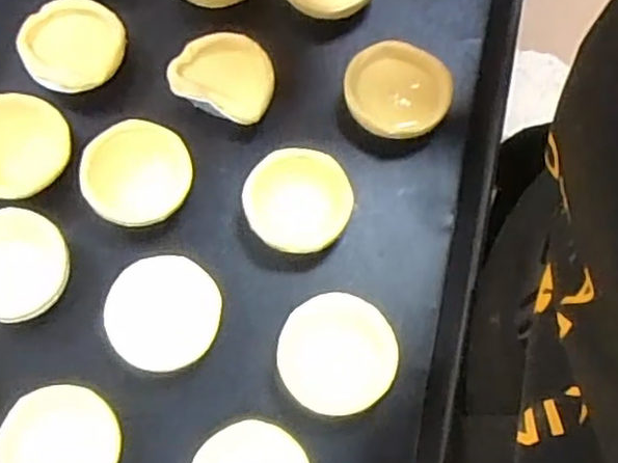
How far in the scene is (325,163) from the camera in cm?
48.5

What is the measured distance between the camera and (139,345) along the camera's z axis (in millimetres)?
447

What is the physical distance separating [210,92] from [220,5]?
75mm

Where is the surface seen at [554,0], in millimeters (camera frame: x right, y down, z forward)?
(589, -554, 1770)

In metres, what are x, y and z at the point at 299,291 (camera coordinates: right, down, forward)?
(-0.006, 0.040, 0.483)

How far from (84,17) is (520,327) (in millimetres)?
372

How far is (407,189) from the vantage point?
500 millimetres

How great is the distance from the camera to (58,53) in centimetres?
51.4

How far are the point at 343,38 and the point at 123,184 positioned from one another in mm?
194

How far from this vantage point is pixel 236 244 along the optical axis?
493 millimetres

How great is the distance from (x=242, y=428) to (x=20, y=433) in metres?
0.13

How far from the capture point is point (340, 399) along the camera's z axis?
435 mm

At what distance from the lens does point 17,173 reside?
1.599 feet

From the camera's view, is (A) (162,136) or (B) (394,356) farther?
(A) (162,136)

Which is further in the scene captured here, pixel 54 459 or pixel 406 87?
pixel 406 87

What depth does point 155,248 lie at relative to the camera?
19.33 inches

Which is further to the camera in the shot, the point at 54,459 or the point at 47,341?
the point at 47,341

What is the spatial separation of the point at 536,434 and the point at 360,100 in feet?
1.00

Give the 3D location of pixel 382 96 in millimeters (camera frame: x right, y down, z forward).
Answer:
(51, -93, 503)

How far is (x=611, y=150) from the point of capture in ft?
0.66

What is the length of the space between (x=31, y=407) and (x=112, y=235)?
0.12 meters
